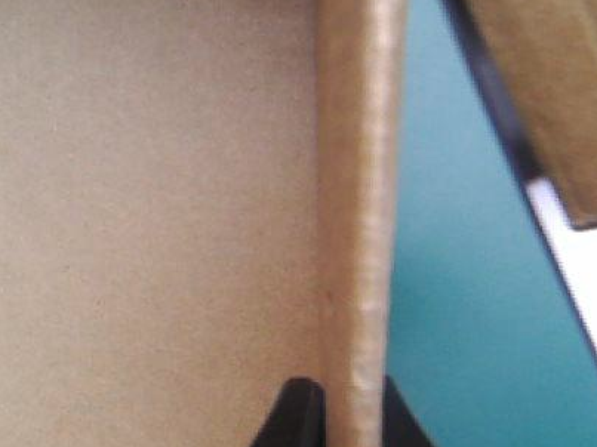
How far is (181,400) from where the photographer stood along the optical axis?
0.590ft

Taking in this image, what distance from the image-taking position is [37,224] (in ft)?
0.576

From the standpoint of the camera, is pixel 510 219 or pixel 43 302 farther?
pixel 510 219

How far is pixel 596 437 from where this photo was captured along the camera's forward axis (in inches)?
8.03

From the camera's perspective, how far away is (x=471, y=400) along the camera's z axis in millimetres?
201

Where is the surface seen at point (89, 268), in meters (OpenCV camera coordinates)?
(-0.050, 0.011, 0.177)

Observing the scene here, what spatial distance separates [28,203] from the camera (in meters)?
0.175

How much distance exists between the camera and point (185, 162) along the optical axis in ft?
0.574

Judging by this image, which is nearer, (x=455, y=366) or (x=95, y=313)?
(x=95, y=313)

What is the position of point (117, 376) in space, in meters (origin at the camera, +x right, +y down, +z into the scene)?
(-0.044, 0.037, 0.179)

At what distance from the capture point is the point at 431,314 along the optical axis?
199 millimetres

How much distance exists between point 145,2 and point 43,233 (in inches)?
2.32

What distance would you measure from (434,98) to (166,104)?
0.231ft

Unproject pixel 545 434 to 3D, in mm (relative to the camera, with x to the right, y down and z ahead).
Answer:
(70, 59, 203)

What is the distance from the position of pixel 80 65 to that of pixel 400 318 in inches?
4.06

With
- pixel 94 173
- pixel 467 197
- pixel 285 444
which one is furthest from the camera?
pixel 467 197

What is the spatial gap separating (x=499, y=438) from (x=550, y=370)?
0.024 meters

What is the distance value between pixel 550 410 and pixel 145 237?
12.1 cm

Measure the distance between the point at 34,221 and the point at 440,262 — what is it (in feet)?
0.340

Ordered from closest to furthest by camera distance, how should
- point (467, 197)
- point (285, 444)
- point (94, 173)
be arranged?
point (285, 444) < point (94, 173) < point (467, 197)

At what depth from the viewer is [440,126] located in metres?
0.195

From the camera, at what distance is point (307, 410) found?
10.4cm

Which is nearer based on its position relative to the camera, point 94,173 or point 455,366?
point 94,173
